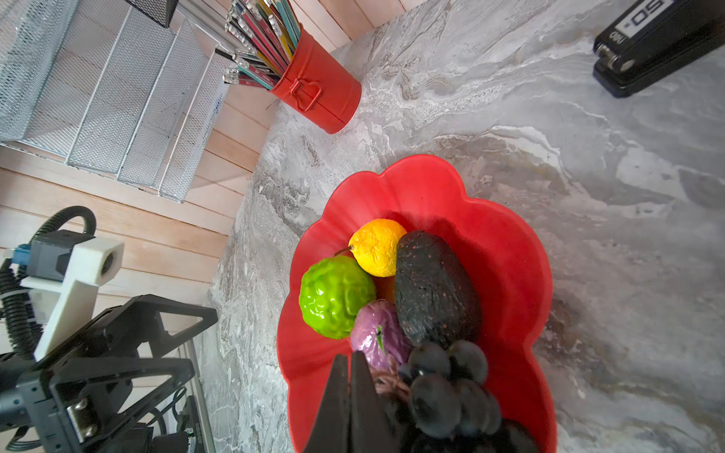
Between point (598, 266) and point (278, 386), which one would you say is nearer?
point (598, 266)

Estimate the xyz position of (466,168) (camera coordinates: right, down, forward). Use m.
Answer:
(0.110, -0.046, 0.231)

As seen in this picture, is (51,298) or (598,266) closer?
(598,266)

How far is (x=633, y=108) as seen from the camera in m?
0.16

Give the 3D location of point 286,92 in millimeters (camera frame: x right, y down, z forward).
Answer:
(-81, -169, 352)

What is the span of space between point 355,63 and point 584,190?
1.275 feet

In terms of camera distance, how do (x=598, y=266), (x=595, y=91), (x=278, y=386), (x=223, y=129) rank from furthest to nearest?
(x=223, y=129) → (x=278, y=386) → (x=595, y=91) → (x=598, y=266)

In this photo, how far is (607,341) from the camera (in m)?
0.14

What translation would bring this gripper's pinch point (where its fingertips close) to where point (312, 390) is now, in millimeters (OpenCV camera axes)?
(-30, 101, 149)

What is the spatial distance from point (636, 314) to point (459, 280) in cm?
8.7

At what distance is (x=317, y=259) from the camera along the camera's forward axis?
0.30m

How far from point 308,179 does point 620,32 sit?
1.228 ft

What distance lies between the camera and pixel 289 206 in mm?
466

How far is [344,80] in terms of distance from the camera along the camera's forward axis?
37.3 cm

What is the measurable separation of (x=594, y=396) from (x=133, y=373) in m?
0.29

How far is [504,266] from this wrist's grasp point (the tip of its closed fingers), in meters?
0.12

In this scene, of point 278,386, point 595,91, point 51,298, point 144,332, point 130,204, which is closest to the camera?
point 595,91

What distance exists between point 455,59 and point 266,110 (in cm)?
59.0

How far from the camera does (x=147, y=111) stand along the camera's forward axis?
20.89 inches

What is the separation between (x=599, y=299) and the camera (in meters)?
0.15

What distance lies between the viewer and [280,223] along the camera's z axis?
1.561ft

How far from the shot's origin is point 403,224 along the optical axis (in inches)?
9.79

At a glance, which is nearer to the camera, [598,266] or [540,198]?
[598,266]

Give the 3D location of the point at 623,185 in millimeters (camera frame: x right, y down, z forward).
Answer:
(168, -20, 152)

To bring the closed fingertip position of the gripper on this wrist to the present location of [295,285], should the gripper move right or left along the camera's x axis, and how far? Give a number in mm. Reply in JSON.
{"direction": "left", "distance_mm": 57}

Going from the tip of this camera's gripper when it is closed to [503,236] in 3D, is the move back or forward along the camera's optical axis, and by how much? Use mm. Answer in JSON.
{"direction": "forward", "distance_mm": 59}

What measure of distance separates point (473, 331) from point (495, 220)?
0.07 metres
